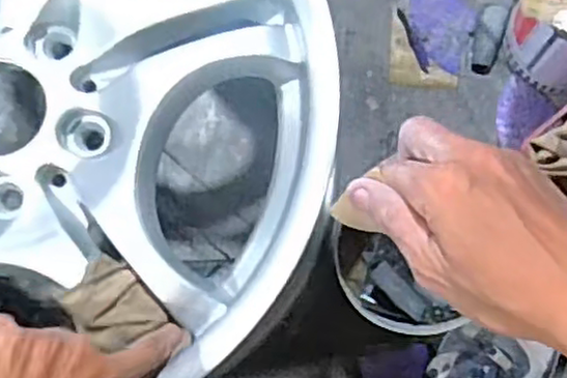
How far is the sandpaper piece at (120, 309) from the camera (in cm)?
45.6
